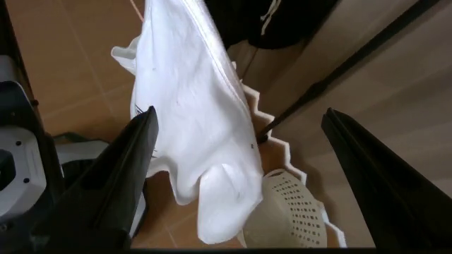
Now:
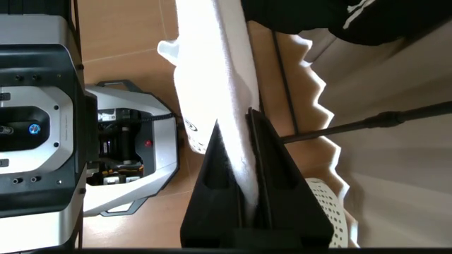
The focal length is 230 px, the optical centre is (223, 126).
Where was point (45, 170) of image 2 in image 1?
[17, 213]
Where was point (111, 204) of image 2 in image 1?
out of view
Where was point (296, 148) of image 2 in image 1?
hidden
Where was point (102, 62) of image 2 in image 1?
hidden
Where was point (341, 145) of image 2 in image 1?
[288, 140]
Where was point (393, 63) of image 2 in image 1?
[303, 58]
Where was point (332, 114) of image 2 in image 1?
[273, 117]
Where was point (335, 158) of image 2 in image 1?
[287, 153]
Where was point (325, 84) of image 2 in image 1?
[258, 93]
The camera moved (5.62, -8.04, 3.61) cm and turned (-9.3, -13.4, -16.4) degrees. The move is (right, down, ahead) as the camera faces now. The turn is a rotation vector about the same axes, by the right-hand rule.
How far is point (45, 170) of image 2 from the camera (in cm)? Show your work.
Match in image 1: (17, 213)
Lens distortion: small
Corrected for the turn = (17, 213) rotated by (9.3, 13.4, 16.4) degrees = (94, 120)
Disparity in y = 120 - 170 = -50 px
Pixels from centre = 120 - 126 = -6 px
Depth = (focal length * move down - pixels from centre * move ahead) / disparity = (230 * (-8.04) - (-6) * 3.61) / (-50) = (-1849.2 - (-21.66)) / (-50) = -1827.54 / (-50) = 36.6 cm
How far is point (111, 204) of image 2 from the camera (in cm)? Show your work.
Match in image 1: out of view, so can't triangulate
Estimated depth ≈ 98.1 cm
